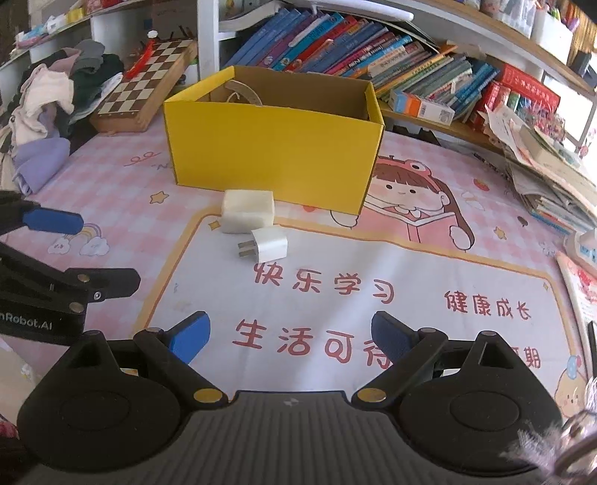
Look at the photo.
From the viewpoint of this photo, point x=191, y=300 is 9.2 in away.
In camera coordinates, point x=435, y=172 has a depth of 16.8 in.
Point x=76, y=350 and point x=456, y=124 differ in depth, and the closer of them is point x=76, y=350.
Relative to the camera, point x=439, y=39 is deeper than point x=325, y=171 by 7.2 in.
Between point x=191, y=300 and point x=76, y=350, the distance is 6.8 in.
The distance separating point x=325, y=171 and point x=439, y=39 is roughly 22.9 in.
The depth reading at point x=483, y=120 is 19.9 in.
